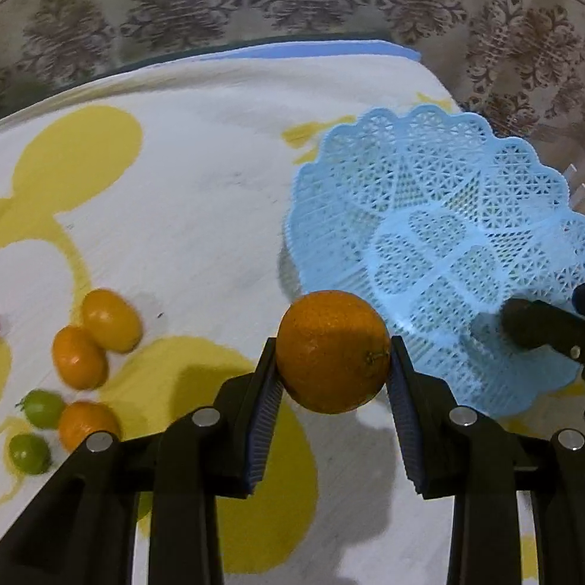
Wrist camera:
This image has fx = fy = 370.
With the orange near (332, 343) as the goal, is the required motion of the light blue lattice basket near (432, 217) to the left or to the right in the image?
left
Quick check: is the orange near (332, 343) narrow enough for fingers that open to 2 cm?
no
Moving the orange near (332, 343) toward the light blue lattice basket near (432, 217): up or down, as seen in the picture?
up
camera-relative depth of the light blue lattice basket near (432, 217) versus the orange near (332, 343): closer or farther?
farther
